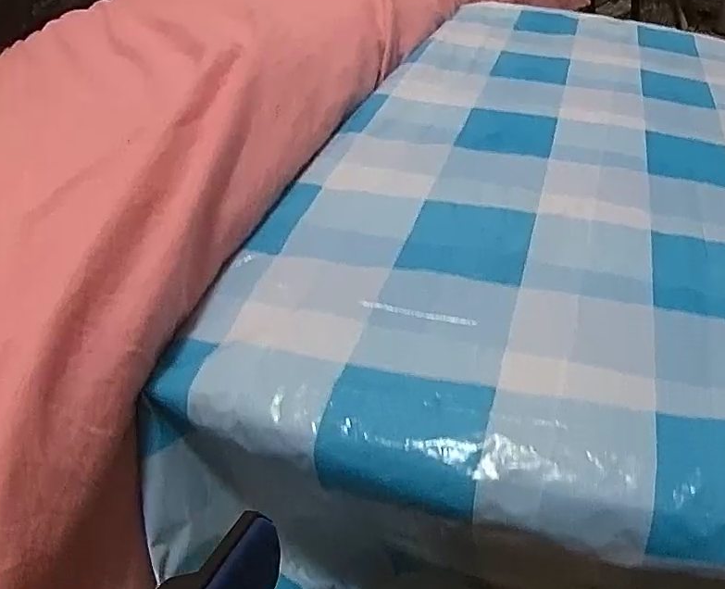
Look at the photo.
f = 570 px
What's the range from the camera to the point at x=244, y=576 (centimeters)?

10.0cm

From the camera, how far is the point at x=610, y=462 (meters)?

0.163m

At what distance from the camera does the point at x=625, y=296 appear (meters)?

0.218m

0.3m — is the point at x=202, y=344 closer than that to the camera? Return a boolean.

true

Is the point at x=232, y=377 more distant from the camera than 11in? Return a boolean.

false

